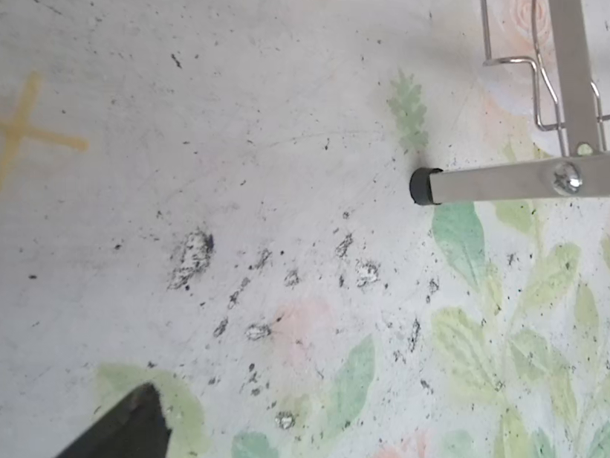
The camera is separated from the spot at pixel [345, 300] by 207 millimetres.
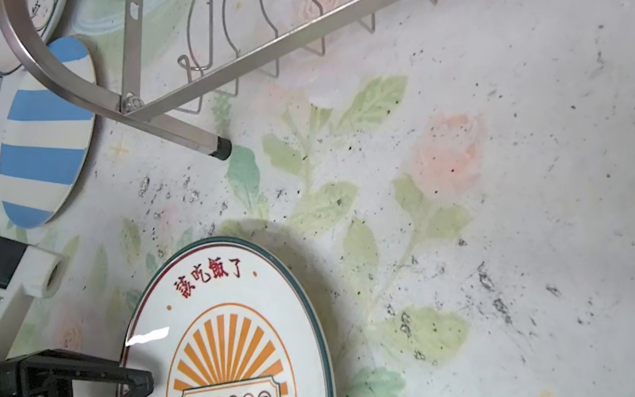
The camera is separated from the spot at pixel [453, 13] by 261 millimetres.
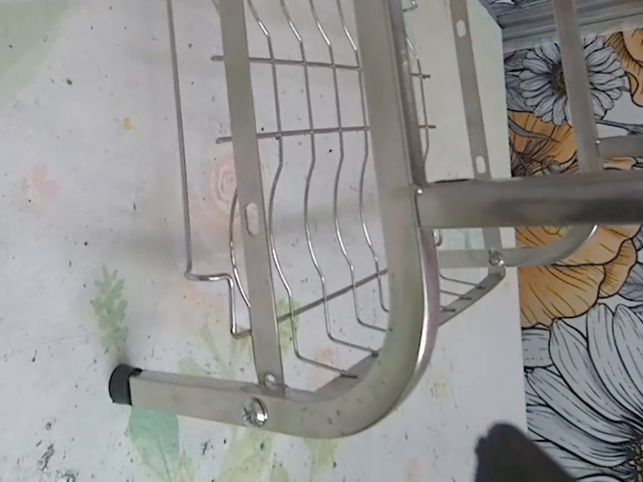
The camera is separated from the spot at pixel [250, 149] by 258 millimetres.
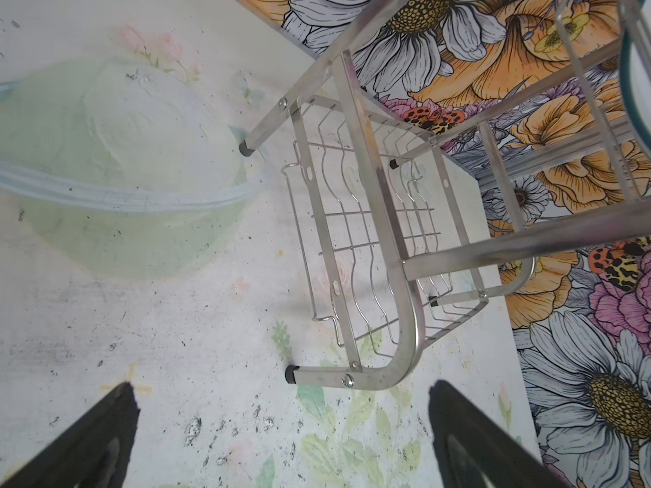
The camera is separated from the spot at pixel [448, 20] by 475 millimetres.
